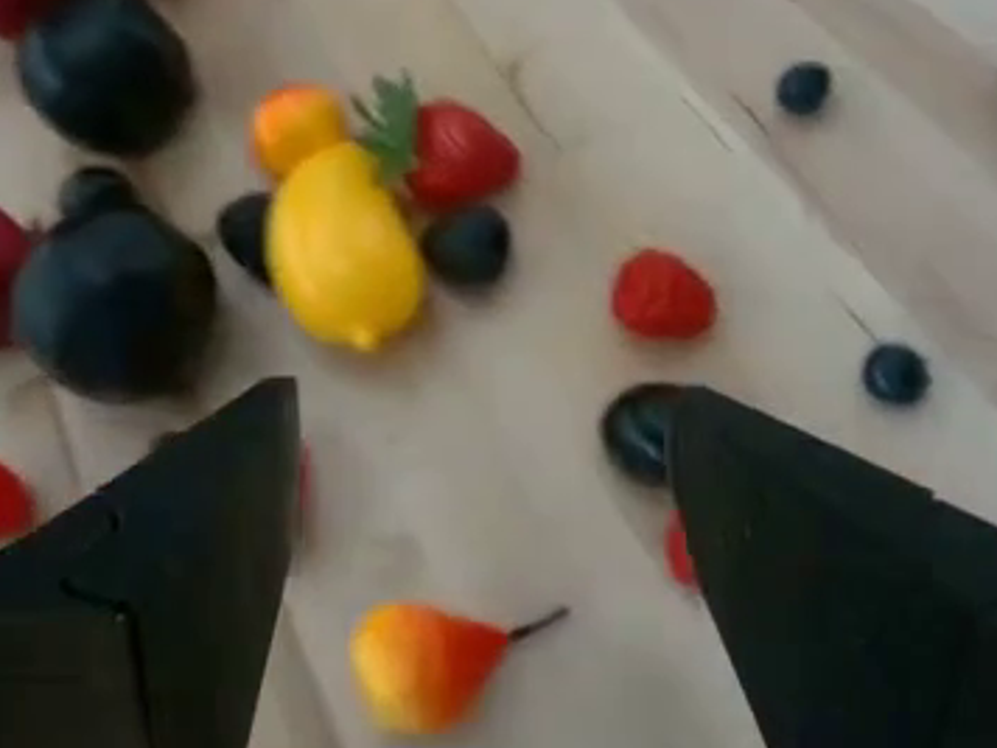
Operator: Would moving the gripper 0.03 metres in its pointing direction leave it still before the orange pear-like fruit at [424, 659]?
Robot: Yes
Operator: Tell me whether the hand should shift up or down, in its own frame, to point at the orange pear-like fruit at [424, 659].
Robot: Down
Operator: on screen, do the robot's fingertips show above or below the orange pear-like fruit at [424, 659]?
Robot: Above
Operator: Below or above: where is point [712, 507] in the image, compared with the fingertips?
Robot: Below
